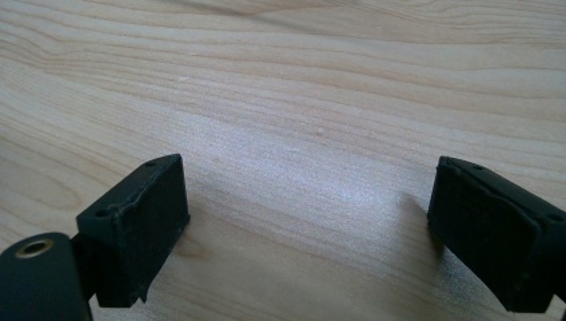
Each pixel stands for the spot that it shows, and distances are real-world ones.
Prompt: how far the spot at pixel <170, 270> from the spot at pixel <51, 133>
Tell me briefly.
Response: It comes to 7.7 cm.

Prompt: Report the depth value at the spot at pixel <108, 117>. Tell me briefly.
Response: Depth: 11.8 cm.

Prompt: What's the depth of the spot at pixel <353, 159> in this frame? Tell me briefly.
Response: 10.9 cm, roughly.

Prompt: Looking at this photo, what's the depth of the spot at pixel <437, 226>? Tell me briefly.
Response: I'd say 9.2 cm.

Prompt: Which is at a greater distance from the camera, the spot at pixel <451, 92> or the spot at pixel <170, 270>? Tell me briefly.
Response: The spot at pixel <451, 92> is further.

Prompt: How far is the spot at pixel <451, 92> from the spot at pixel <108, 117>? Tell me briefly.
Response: Straight line: 14.4 cm.

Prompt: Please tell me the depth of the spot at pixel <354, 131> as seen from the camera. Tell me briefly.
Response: 11.4 cm.

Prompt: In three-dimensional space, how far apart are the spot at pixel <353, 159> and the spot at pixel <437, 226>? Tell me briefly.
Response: That's roughly 3.6 cm.

